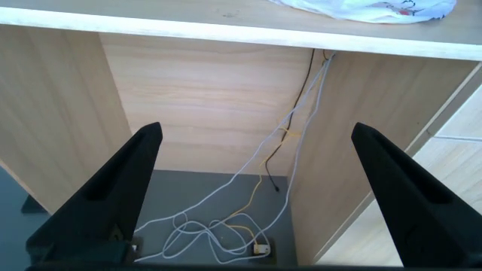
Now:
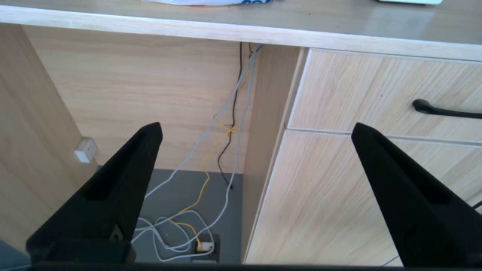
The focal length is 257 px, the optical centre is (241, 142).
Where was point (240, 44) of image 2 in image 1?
[314, 50]
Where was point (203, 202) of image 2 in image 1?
[253, 205]
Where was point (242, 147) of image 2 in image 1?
[292, 150]
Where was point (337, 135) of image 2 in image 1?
out of view
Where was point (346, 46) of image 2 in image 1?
out of view
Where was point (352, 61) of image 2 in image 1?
out of view
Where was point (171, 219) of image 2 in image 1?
[224, 222]
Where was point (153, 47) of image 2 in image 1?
[225, 54]
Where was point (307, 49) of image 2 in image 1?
out of view
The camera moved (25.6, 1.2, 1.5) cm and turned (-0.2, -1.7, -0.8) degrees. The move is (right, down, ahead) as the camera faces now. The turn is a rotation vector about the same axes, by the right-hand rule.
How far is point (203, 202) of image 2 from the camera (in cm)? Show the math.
Match in image 1: (253, 205)
Lens distortion: small
Without the rotation = (253, 205) rotated by (0.2, 1.7, 0.8) degrees = (260, 204)
Shift in x = 260 − 203 = 57 px
Pixels from centre = 260 − 241 = 19 px
Depth = (focal length × move right − pixels from centre × move ahead) ÷ shift = (257 × 25.6 − 19 × 1.5) ÷ 57 = (6579.2 − 28.5) ÷ 57 = 6550.7 ÷ 57 = 114.9 cm
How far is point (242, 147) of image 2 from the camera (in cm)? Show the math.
Match in image 1: (292, 150)
Lens distortion: small
Without the rotation = (292, 150) rotated by (0.2, 1.7, 0.8) degrees = (300, 150)
Shift in x = 300 − 242 = 58 px
Pixels from centre = 300 − 241 = 59 px
Depth = (focal length × move right − pixels from centre × move ahead) ÷ shift = (257 × 25.6 − 59 × 1.5) ÷ 58 = (6579.2 − 88.5) ÷ 58 = 6490.7 ÷ 58 = 111.9 cm
